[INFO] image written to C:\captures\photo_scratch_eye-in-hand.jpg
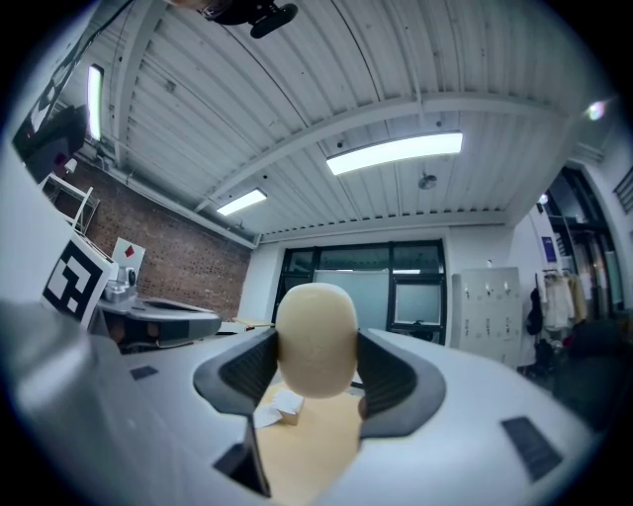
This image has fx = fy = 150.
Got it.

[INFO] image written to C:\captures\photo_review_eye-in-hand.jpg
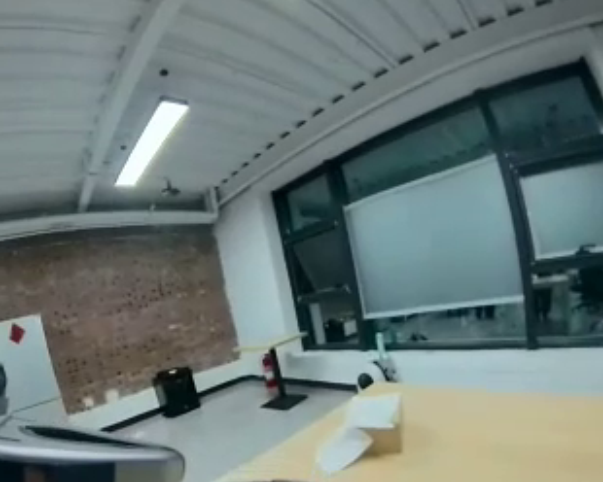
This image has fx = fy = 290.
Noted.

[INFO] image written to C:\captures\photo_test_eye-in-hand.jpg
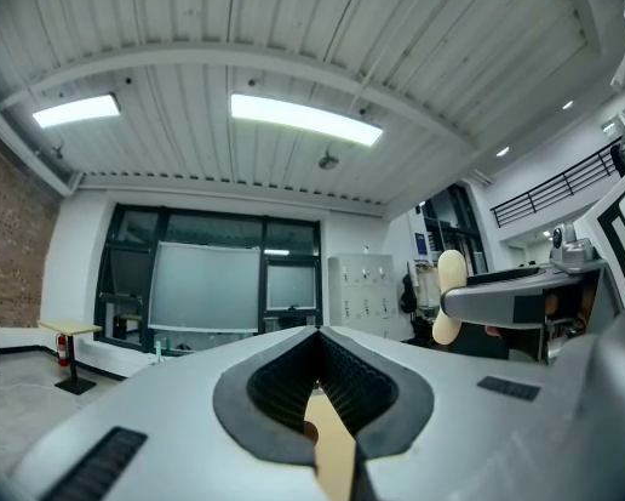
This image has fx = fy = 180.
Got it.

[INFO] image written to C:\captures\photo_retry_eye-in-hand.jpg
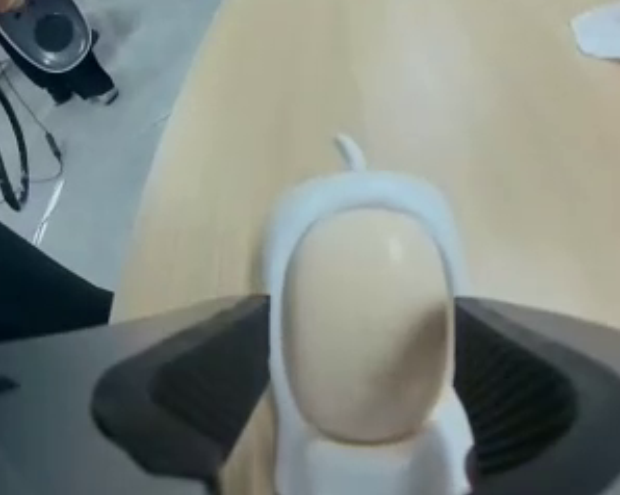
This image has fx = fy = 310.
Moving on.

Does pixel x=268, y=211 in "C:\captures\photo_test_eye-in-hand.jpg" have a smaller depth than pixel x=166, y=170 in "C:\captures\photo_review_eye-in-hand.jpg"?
Yes

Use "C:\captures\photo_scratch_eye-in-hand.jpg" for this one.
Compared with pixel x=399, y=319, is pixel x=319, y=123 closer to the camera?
Yes

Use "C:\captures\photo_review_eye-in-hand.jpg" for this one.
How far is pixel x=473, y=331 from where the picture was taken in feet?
Approximately 7.9ft

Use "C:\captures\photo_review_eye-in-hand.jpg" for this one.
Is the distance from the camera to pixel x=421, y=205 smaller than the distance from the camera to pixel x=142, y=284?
Yes

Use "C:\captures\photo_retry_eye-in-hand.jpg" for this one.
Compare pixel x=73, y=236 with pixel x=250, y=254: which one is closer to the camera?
Pixel x=250, y=254

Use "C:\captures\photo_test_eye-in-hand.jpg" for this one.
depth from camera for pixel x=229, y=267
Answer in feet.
Approximately 8.3ft

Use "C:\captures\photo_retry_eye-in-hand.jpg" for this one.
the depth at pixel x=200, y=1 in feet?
Approximately 5.8ft

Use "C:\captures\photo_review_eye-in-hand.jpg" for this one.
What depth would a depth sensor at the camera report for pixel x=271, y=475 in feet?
Approximately 1.6ft

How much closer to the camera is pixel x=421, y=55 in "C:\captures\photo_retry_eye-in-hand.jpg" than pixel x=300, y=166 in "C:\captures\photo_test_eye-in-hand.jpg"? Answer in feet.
6.4ft

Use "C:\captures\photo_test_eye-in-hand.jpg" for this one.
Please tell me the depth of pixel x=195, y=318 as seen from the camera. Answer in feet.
Approximately 7.3ft

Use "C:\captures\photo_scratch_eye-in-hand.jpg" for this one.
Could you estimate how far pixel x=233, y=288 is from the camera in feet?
Approximately 11.7ft

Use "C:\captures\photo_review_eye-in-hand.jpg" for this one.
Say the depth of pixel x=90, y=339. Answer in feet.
Approximately 8.8ft

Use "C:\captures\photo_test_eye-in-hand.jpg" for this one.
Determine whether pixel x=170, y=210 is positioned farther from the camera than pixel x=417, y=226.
No

